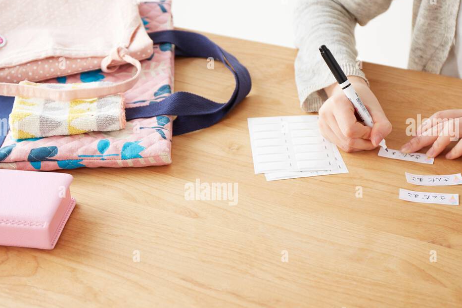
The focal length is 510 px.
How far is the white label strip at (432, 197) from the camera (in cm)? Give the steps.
Opposite edges: (398, 194), (458, 200)
Actual span ≈ 9.4 cm
Span in the image = √((458 − 398)² + (200 − 194)²) = 60 px
Distance = focal length × actual span ÷ span in the image = 510 × 9.4 ÷ 60 = 79.9 cm
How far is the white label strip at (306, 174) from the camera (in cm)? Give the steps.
Opposite edges: (265, 177), (348, 172)
Actual span ≈ 13.6 cm
Span in the image = √((348 − 265)² + (177 − 172)²) = 83 px
Distance = focal length × actual span ÷ span in the image = 510 × 13.6 ÷ 83 = 83.6 cm
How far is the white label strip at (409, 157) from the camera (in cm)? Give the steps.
Opposite edges: (378, 151), (434, 160)
Actual span ≈ 9.7 cm
Span in the image = √((434 − 378)² + (160 − 151)²) = 57 px
Distance = focal length × actual span ÷ span in the image = 510 × 9.7 ÷ 57 = 86.8 cm
